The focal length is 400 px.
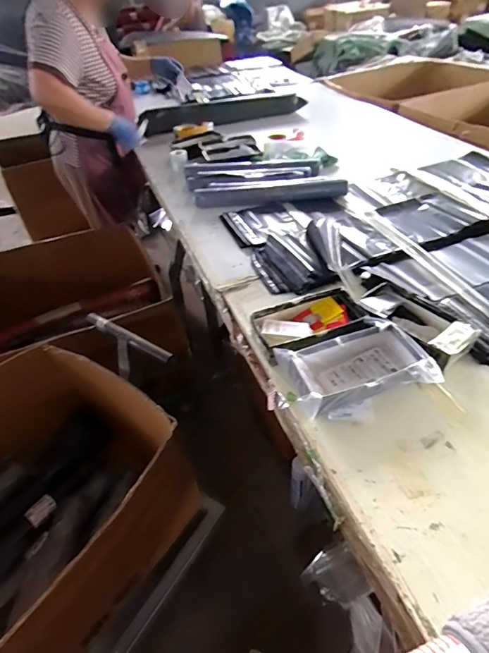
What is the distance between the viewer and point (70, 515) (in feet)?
3.400

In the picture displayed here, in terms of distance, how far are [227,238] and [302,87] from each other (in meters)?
1.269

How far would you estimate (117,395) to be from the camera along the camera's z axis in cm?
93.9

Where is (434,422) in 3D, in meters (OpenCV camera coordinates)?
(0.318, 0.160, 0.664)

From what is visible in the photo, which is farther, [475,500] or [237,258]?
[237,258]

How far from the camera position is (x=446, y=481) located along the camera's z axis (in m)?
0.591

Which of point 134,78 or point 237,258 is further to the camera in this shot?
point 134,78

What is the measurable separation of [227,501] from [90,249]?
1.042 metres

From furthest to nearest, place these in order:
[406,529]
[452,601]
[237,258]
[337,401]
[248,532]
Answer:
1. [248,532]
2. [237,258]
3. [337,401]
4. [406,529]
5. [452,601]

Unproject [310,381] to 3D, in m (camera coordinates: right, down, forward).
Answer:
(0.114, 0.094, 0.684)

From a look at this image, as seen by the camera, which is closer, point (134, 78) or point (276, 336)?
point (276, 336)

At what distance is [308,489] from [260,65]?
2101 millimetres

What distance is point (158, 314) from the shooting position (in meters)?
1.227

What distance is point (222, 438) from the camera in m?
1.760

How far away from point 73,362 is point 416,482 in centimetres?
81.7

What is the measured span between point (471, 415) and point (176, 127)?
53.62 inches

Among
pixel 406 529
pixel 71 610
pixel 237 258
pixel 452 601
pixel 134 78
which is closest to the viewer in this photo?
pixel 452 601

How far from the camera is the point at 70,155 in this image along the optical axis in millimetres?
1372

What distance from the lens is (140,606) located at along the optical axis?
0.996 meters

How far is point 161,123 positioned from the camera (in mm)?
1428

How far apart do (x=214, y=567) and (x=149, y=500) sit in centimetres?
54.0

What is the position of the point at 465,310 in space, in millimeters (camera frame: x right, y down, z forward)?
(459, -33, 822)

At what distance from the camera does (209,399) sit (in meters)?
1.716
